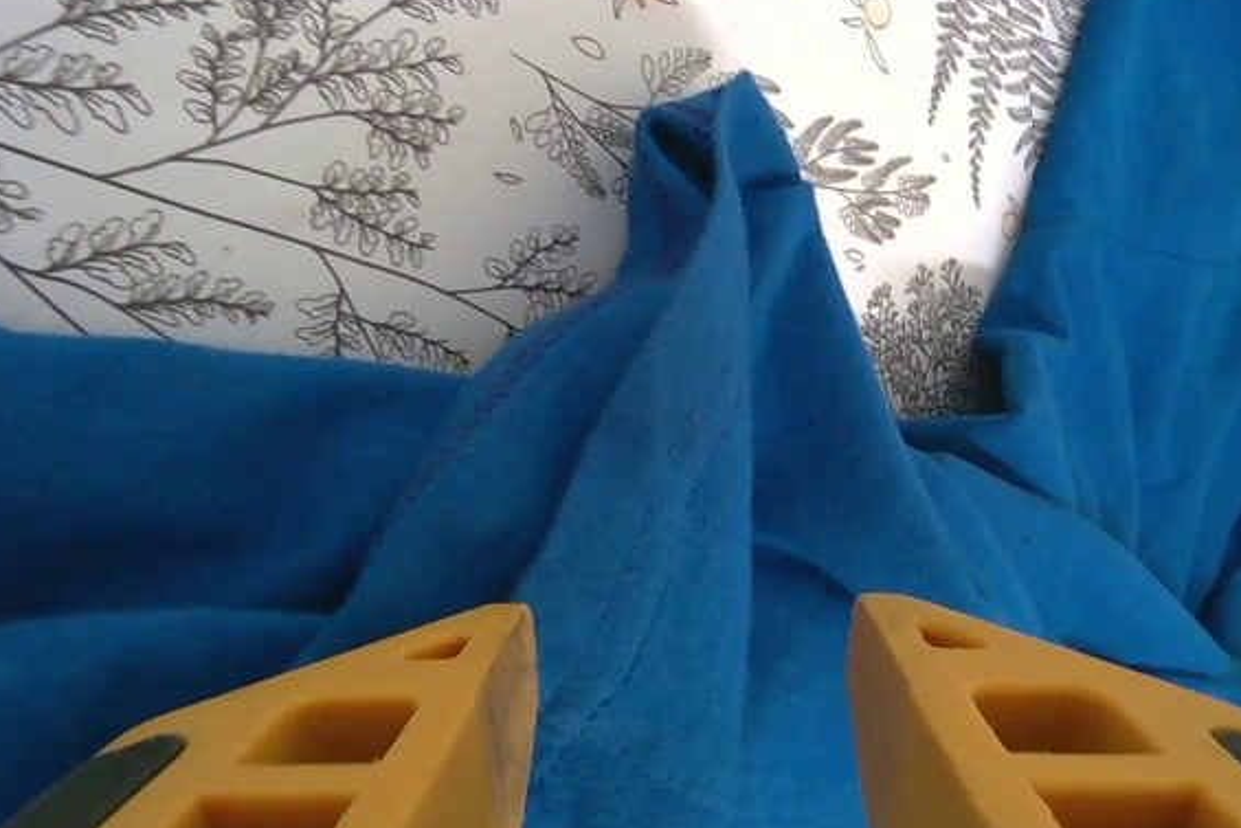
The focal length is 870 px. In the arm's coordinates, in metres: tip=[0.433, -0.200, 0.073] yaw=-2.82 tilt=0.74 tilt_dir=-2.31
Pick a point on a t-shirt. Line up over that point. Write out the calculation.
T-shirt: at (708, 453)
Going straight down, the gripper lands at: (628, 605)
Gap right in the image: about 0.012 m
Gap up in the image: about 0.017 m
Image right, in the arm's axes = (cos(yaw), sin(yaw)) = (cos(-2.82), sin(-2.82)) = (-0.949, -0.316)
Image up, in the arm's axes = (-sin(yaw), cos(yaw)) = (0.316, -0.949)
Move = gap right * image right + gap up * image up = 0.012 * (-0.949, -0.316) + 0.017 * (0.316, -0.949) = (-0.006, -0.020) m
Goal = tip + move = (0.433, -0.200) + (-0.006, -0.020) = (0.427, -0.220) m
Length of the move = sqrt((-0.006)^2 + (-0.020)^2) = 0.021 m
Lined up before moving (within 0.02 m)? 0.021 >= 0.02, so no
